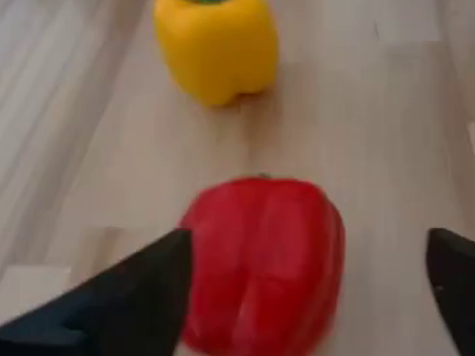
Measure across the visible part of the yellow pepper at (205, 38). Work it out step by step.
Physical size ≈ 7.1 cm
Opposite edges: (161, 56), (270, 13)
Size in pixels = sqrt((270 - 161)^2 + (56 - 13)^2) = 117 px
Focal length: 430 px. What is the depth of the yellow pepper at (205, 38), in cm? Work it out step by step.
Distance = focal length * physical size / size in pixels = 430 * 7.1 / 117 = 26.1 cm
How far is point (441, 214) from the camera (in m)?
0.237
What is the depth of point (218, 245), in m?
0.166
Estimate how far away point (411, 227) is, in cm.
23.5
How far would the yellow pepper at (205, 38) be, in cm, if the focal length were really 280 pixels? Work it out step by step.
Distance = focal length * physical size / size in pixels = 280 * 7.1 / 117 = 17.0 cm
